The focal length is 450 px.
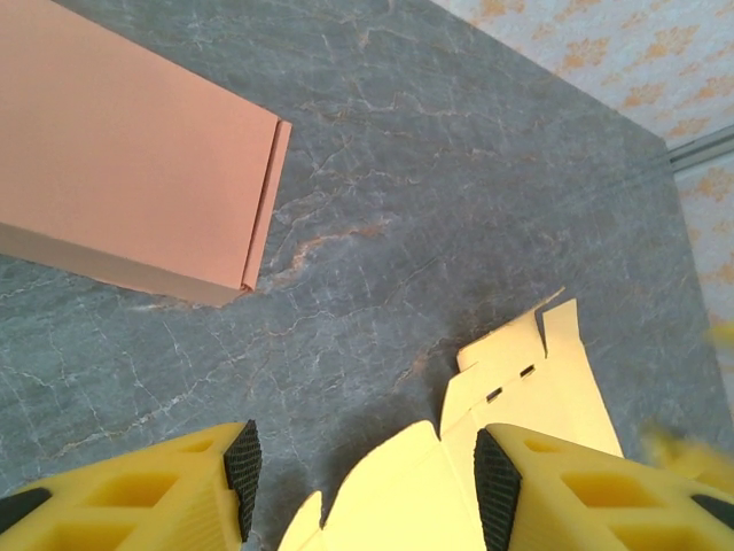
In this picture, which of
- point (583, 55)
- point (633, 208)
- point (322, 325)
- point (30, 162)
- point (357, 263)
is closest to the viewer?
point (30, 162)

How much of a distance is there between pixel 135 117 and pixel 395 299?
0.19 metres

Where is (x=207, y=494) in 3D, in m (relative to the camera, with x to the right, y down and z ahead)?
(-0.023, 0.032, 0.066)

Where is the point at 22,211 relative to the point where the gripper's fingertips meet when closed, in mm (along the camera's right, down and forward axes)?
(-131, -59, 77)

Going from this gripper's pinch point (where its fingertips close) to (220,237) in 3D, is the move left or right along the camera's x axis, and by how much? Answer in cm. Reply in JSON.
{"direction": "left", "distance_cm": 6.8}

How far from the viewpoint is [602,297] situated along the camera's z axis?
0.49 m

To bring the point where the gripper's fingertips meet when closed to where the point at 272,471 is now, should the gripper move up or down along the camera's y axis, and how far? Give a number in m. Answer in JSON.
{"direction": "down", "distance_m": 0.071}

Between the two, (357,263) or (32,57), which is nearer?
(32,57)

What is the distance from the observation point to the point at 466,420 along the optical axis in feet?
1.08

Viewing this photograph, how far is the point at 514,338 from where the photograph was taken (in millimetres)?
364

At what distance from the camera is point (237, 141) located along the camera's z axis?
0.756 ft

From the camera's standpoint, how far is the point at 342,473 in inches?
10.49

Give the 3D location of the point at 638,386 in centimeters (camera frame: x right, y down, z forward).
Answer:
(30.2, 12.0, 48.8)

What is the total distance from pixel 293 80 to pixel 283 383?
0.673 feet

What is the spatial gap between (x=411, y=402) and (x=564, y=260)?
0.833 ft

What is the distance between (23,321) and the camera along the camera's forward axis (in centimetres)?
19.7

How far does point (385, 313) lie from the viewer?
1.027 feet

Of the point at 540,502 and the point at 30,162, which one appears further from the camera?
the point at 30,162

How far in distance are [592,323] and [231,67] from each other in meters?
0.41

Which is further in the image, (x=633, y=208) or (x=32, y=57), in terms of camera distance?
(x=633, y=208)

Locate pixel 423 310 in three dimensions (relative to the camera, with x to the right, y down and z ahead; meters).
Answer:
(0.046, 0.025, 0.333)

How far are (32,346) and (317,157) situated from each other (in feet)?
0.64

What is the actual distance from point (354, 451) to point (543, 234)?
0.962ft

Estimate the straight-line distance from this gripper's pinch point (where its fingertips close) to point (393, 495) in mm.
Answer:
214

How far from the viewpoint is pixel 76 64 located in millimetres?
194

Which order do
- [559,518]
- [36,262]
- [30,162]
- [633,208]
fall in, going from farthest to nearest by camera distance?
[633,208], [36,262], [30,162], [559,518]

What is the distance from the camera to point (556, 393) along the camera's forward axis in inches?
15.55
